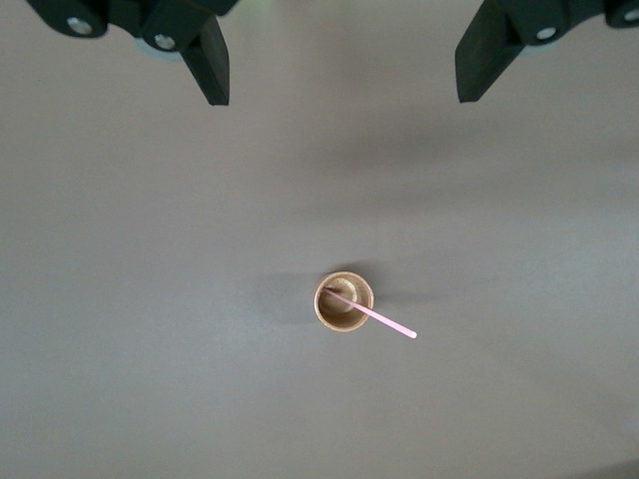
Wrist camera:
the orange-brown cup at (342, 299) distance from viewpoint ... 60.5 cm.
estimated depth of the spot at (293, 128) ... 68.1 cm.
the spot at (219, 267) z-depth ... 64.7 cm.
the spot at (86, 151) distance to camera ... 66.1 cm.
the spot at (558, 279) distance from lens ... 66.6 cm.
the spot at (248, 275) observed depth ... 64.7 cm.
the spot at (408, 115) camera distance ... 69.2 cm.
